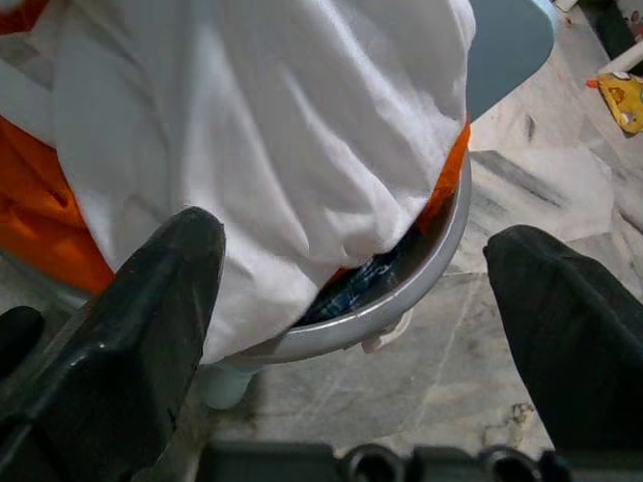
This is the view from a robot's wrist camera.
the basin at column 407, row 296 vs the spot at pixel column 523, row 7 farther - The spot at pixel column 523, row 7.
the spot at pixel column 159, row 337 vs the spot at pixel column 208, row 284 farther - The spot at pixel column 208, row 284.
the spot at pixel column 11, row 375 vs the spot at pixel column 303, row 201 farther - The spot at pixel column 11, row 375.
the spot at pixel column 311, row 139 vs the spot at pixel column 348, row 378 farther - The spot at pixel column 348, row 378.
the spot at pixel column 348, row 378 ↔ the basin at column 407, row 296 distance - 60.7 cm.
